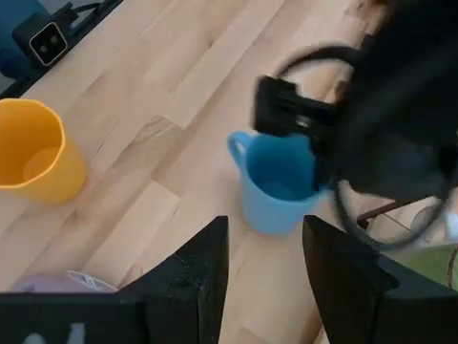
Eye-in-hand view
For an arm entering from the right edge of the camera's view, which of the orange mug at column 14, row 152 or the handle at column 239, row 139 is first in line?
the handle

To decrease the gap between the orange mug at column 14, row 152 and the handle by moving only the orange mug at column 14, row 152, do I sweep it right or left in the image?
right

